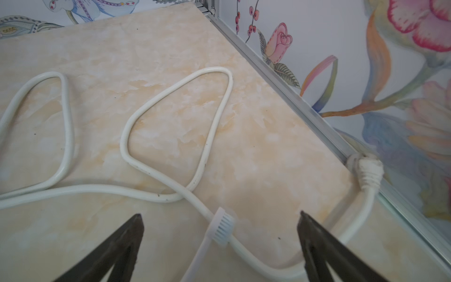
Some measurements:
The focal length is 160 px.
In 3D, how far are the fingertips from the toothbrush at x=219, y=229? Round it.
The gap is 4 centimetres.
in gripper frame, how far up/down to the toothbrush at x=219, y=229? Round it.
Go 3 centimetres down.
